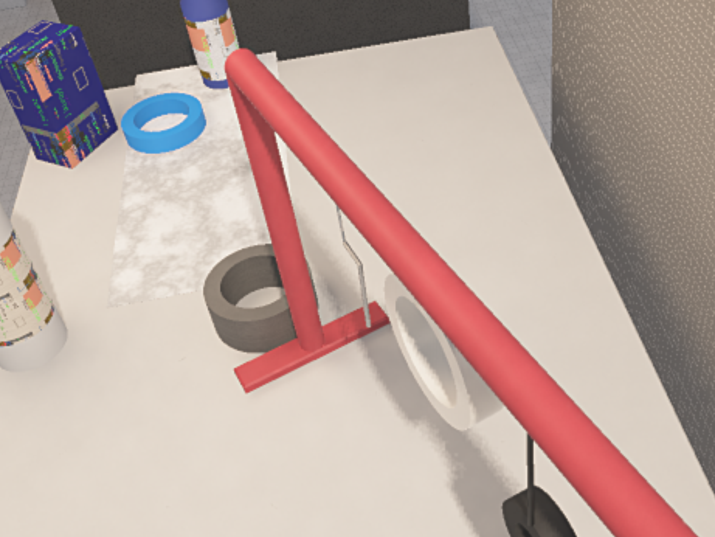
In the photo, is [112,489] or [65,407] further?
[65,407]

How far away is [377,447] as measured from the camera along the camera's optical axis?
810 millimetres

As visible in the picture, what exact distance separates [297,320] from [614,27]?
0.54 metres

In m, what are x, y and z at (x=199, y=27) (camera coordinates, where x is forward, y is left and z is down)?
(1.221, 0.217, -0.331)

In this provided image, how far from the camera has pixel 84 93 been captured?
117.5 centimetres

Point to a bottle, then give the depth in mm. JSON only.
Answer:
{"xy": [207, 22], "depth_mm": 1215}

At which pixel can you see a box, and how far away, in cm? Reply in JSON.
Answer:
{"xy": [55, 92], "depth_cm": 113.2}

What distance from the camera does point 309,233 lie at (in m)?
1.03

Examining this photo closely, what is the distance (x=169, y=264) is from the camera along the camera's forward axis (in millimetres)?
1028

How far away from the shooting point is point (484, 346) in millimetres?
430

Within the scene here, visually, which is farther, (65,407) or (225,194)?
(225,194)

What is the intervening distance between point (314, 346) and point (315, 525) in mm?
184

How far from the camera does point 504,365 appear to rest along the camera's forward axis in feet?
1.38

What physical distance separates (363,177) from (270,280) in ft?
1.47

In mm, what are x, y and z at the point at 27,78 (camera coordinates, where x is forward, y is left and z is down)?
(1101, 402, -232)

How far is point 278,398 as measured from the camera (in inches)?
34.15

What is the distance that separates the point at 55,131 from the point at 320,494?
0.63 m

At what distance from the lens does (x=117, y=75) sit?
1.59m

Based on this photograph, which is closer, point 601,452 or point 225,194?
point 601,452
